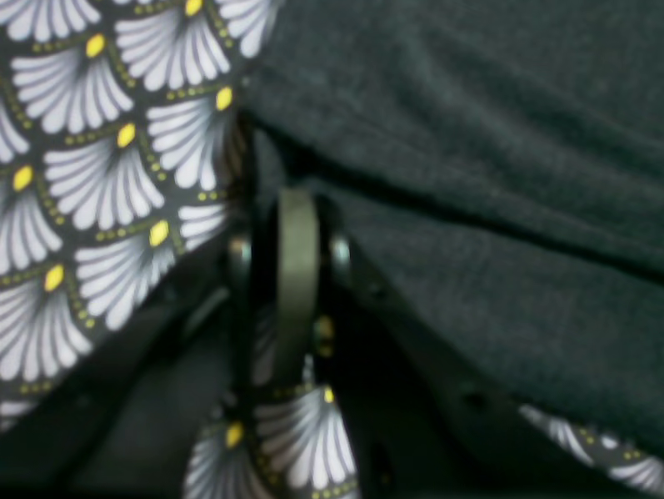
Operator: From where the camera stands, is the T-shirt at (525, 158) or the spot at pixel (102, 379) closer?
Robot: spot at pixel (102, 379)
Operator: depth of the spot at pixel (129, 360)
[millimeters]
Robot: 63
Operator: Estimate the real-world distance between the T-shirt at (525, 158) and the spot at pixel (102, 379). [millimeters]
Robot: 123
Operator: i need the depth for the spot at pixel (62, 31)
[millimeters]
Robot: 110
Operator: Is distance camera to the spot at pixel (434, 285) smaller than 55 mm? Answer yes or no.
Robot: no
Operator: What is the distance between the camera and the spot at pixel (100, 211), in millimeters?
Robot: 107
Operator: Tell me how far into the scene the spot at pixel (69, 71) sits, measured from the camera. [millimeters]
Robot: 110
